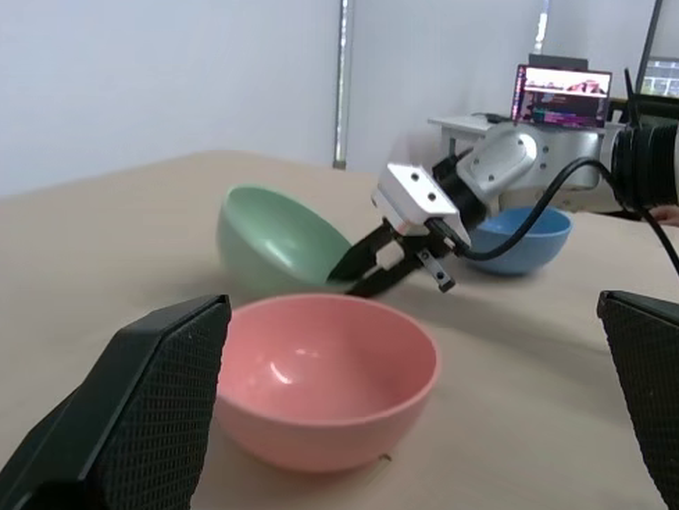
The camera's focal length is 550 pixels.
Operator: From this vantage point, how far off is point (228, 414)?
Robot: 251 millimeters or so.
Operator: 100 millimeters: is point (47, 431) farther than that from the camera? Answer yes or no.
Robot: No.
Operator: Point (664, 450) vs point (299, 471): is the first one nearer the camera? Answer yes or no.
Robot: Yes.
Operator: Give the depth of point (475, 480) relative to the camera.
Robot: The camera is 280 millimeters from point (475, 480).
